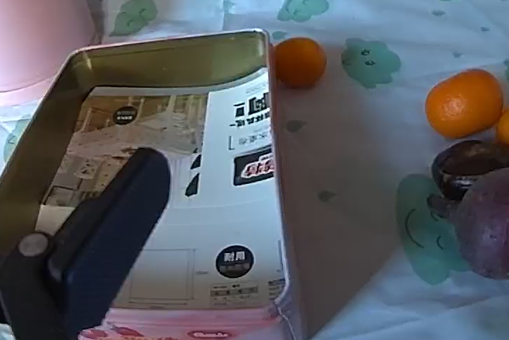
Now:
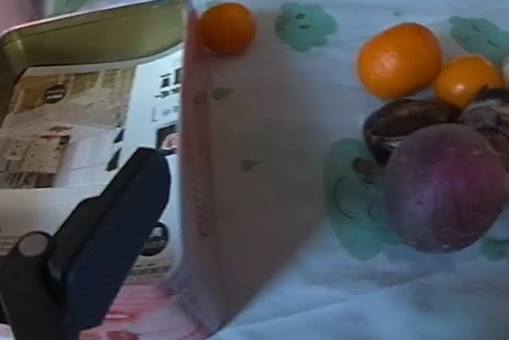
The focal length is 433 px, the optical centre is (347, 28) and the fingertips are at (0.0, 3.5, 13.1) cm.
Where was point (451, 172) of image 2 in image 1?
out of view
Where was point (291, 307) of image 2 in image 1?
[369, 326]
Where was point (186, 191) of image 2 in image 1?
[285, 224]
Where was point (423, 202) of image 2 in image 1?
[496, 236]
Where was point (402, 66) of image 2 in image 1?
[470, 110]
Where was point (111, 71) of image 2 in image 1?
[182, 96]
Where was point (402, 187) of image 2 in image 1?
[479, 223]
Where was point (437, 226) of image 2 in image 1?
[505, 257]
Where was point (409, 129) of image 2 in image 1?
[480, 170]
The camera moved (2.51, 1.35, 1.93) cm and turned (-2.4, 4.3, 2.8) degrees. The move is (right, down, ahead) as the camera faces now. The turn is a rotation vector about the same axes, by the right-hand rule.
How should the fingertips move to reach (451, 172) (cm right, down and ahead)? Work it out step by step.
In image 1: out of view, so can't triangulate
Estimated depth ≈ 13.6 cm
Right of the camera ≈ 3.5 cm
Down from the camera ≈ 4.8 cm
From the fingertips = (right, down, depth) - fingertips = (3.5, 4.8, 13.6) - (0.0, 3.5, 13.1) = (3.5, 1.3, 0.5) cm
Between the fingers? maybe
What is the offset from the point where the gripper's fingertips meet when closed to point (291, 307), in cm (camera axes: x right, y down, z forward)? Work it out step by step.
In image 1: (369, 326)
Lens distortion: too large to triangulate
Estimated depth ≈ 13.8 cm
Right of the camera ≈ -2.1 cm
Down from the camera ≈ 10.6 cm
From the fingertips = (right, down, depth) - fingertips = (-2.1, 10.6, 13.8) - (0.0, 3.5, 13.1) = (-2.1, 7.1, 0.7) cm
Between the fingers? no
